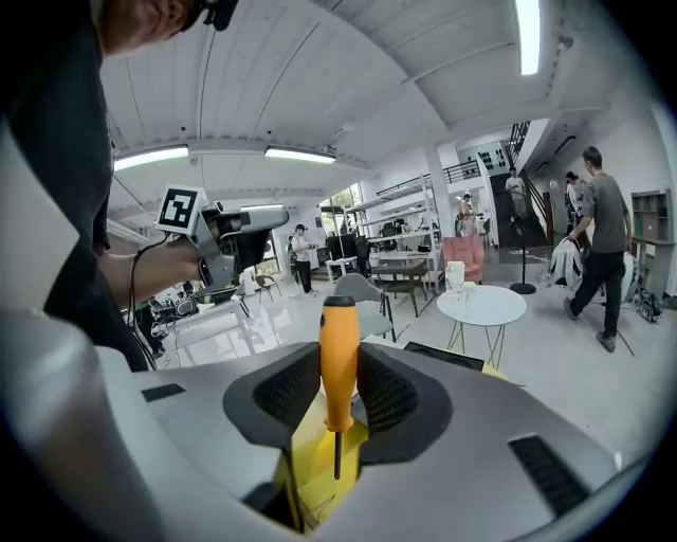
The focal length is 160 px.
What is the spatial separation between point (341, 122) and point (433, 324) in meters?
3.061

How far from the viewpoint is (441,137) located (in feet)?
6.987

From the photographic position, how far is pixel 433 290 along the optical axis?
256.1 cm

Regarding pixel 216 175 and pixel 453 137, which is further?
pixel 216 175

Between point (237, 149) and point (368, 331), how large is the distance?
111.32 inches

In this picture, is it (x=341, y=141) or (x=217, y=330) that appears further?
(x=341, y=141)

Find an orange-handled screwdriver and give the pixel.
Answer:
[339, 359]

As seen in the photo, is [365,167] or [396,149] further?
[365,167]

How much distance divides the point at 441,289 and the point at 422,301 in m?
0.554

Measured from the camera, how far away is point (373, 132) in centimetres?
230.0

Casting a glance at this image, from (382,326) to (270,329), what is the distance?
2.124m

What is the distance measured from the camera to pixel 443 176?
2399 millimetres

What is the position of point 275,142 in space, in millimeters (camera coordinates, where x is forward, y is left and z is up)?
(2121, 1035, 2012)

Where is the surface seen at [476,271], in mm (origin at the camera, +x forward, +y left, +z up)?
(1969, -2032, -70)

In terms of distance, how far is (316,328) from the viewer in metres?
2.307

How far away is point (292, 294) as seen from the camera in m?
4.314

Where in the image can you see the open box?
[312,470]

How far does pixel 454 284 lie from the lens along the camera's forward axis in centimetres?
79.8

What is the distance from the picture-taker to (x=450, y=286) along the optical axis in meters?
0.811
